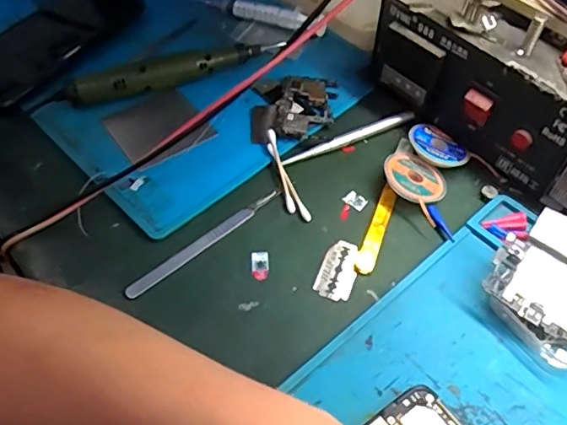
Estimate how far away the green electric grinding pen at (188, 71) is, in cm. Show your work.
Edge pixels: (66, 93), (284, 45)
True size parallel to the image plane ≈ 18.3 cm
Apparent size = √((284 − 66)² + (93 − 45)²) = 223 px
Focal length ≈ 530 px
Distance from the camera = focal length × true size / apparent size = 530 × 18.3 / 223 = 43.5 cm
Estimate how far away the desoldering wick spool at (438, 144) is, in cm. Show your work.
Edge pixels: (409, 130), (464, 165)
True size parallel to the image plane ≈ 4.7 cm
Apparent size = √((464 − 409)² + (165 − 130)²) = 65 px
Distance from the camera = focal length × true size / apparent size = 530 × 4.7 / 65 = 38.3 cm
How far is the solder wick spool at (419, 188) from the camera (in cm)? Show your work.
Edge pixels: (389, 155), (435, 226)
True size parallel to the image plane ≈ 5.9 cm
Apparent size = √((435 − 389)² + (226 − 155)²) = 85 px
Distance from the camera = focal length × true size / apparent size = 530 × 5.9 / 85 = 36.8 cm
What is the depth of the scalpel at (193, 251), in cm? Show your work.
Edge pixels: (125, 296), (280, 191)
True size parallel to the image plane ≈ 12.1 cm
Apparent size = √((280 − 125)² + (296 − 191)²) = 187 px
Distance from the camera = focal length × true size / apparent size = 530 × 12.1 / 187 = 34.3 cm
